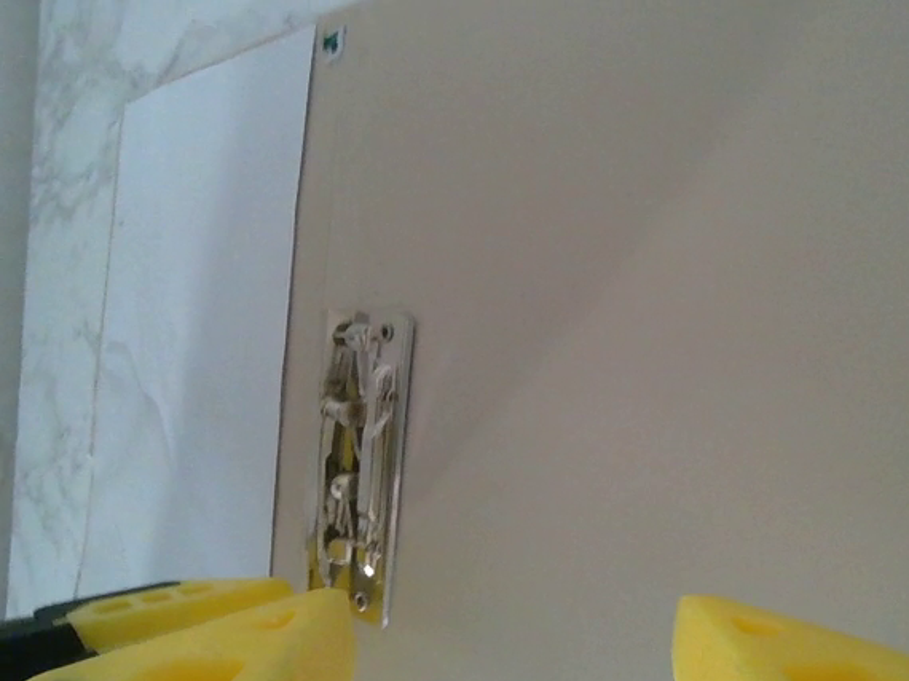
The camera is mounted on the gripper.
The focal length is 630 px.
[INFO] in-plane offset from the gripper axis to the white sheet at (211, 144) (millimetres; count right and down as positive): [-141, -52]
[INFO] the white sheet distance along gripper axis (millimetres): 235
